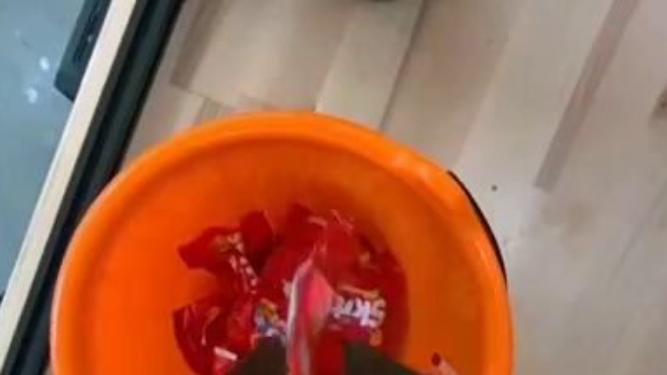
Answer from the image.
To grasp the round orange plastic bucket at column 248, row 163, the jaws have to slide left.
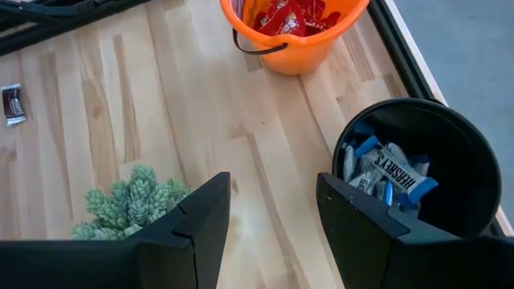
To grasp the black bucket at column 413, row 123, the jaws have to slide right.
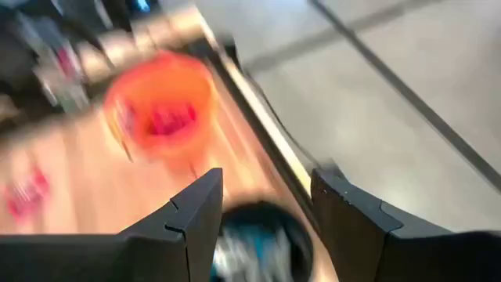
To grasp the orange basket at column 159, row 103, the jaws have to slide left.
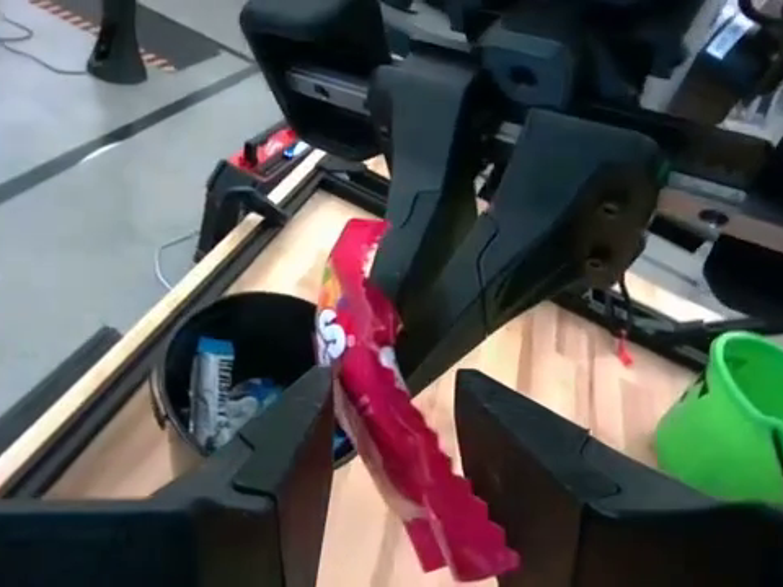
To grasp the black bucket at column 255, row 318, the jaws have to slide left.
